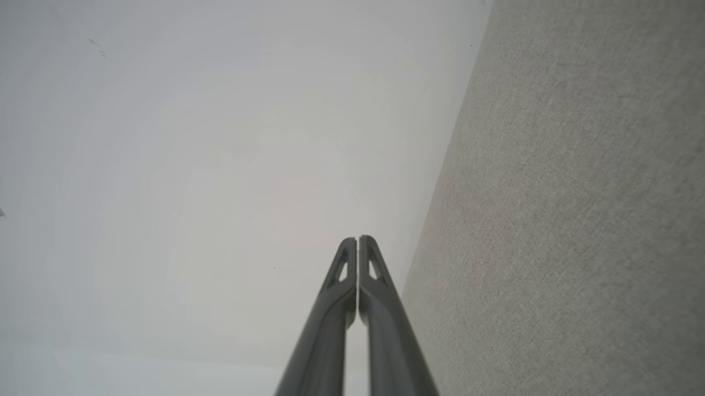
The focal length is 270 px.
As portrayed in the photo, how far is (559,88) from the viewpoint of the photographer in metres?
0.18

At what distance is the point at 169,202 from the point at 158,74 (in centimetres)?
24.2

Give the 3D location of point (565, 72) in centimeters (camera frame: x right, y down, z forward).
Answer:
(14.5, -8.5, 18.0)

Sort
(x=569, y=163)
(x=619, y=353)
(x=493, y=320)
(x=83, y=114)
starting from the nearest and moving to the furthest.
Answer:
1. (x=619, y=353)
2. (x=569, y=163)
3. (x=493, y=320)
4. (x=83, y=114)

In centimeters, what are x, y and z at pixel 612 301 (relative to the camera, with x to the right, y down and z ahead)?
(13.7, 5.5, 13.8)

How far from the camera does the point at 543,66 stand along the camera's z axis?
0.665 feet

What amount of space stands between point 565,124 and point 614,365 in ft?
0.47

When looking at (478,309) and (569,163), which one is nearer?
(569,163)

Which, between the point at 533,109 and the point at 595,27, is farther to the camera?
the point at 533,109

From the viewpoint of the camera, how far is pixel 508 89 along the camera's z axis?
0.25 metres

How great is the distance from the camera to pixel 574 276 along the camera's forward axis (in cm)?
16.1

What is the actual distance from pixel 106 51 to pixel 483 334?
661mm

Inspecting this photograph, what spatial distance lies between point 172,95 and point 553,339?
59.4 cm

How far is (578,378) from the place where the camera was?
152 mm

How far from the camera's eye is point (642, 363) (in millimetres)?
121

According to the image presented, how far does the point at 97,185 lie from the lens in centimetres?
51.5

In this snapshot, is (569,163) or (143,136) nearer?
(569,163)

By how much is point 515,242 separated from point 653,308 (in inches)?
3.84

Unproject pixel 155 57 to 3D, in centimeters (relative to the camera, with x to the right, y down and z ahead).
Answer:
(-32.4, -23.1, 43.7)

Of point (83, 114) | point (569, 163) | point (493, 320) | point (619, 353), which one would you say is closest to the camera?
point (619, 353)

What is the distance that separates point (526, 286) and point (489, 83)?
0.686 ft

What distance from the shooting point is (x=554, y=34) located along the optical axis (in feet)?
0.64

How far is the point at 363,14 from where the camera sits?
17.09 inches
